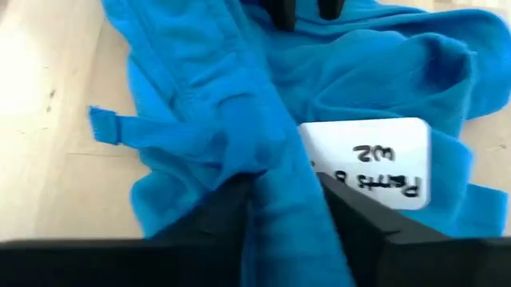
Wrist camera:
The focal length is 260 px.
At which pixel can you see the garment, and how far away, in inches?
<267, 171>, 4 inches
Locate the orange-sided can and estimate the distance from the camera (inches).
I don't see an orange-sided can.
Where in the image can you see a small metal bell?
The camera can't see the small metal bell from here.
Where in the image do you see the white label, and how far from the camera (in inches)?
<374, 163>, 4 inches
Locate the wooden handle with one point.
I can't spot any wooden handle.
